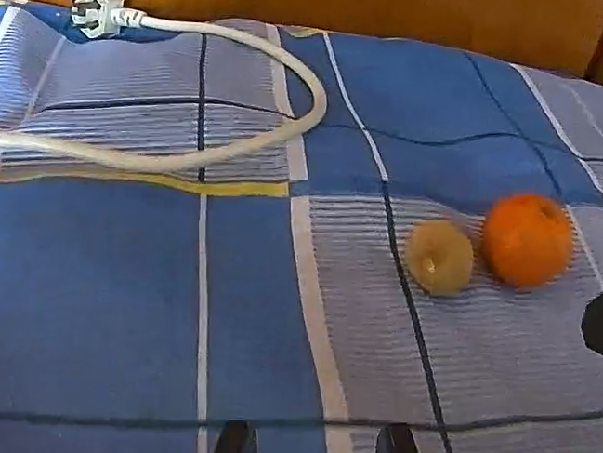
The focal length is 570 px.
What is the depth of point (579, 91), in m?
0.35
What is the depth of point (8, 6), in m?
0.28
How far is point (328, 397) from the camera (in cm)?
17.8
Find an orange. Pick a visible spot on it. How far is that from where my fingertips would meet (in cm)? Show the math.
Where the fingertips would meet: pixel (312, 437), depth ≈ 13.1 cm
Orange: pixel (527, 230), depth ≈ 20.8 cm
Ahead = object depth - fingertip depth = 20.8 - 13.1 = 7.7 cm
Right of the fingertips ≈ 8.2 cm
Down from the fingertips ≈ -5.7 cm
Distance = sqrt(ahead^2 + right^2 + down^2) = sqrt(7.7^2 + 8.2^2 + (-5.7)^2) = 12.6 cm
